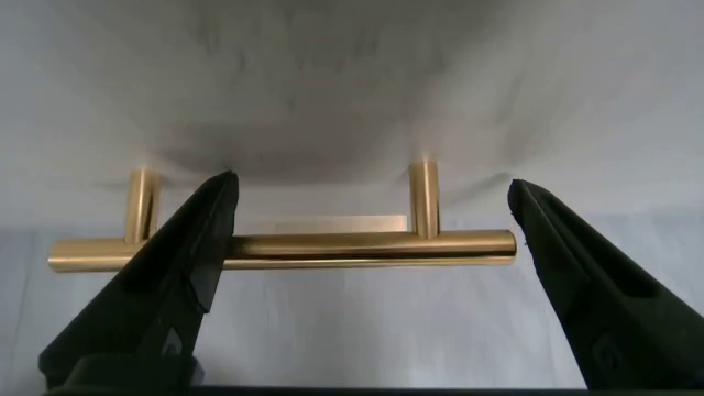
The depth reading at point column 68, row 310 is 23 inches.
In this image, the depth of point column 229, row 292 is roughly 22 inches.
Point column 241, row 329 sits 22 inches from the camera.
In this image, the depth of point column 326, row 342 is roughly 22 inches.
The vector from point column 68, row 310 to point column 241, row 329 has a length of 11 inches.
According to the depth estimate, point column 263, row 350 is 22 inches from the camera.
